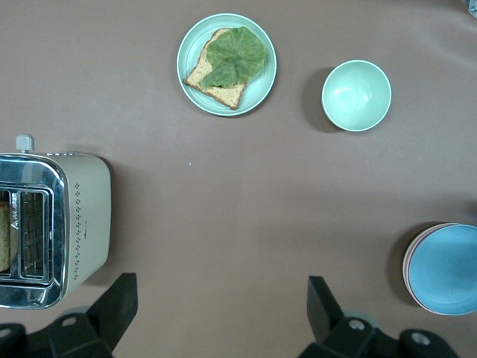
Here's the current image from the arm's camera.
Q1. Compute the depth of the light blue plate at (258,87) in camera coordinates. [centimetres] No need to be exact. Say it as you would aloud.
A1. Fifty-nine centimetres

Q2. Confirm or deny: the light blue plate at (258,87) is wider than 50 centimetres. True or false?
A2. False

